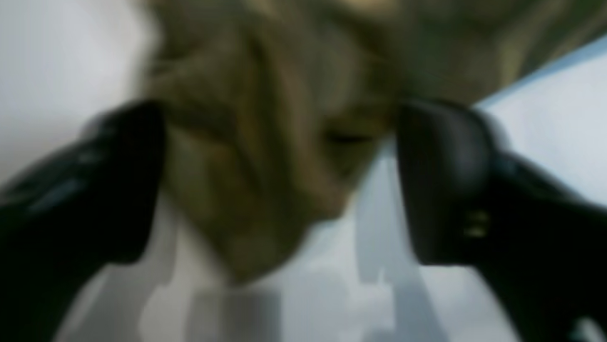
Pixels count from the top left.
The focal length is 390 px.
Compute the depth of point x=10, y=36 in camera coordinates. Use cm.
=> ~13.9 cm
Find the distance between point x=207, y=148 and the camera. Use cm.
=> ~11.9 cm
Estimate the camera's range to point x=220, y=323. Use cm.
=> ~13.7 cm
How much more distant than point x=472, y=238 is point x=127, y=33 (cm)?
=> ~5.6 cm
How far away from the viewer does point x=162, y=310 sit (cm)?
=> ~13.9 cm
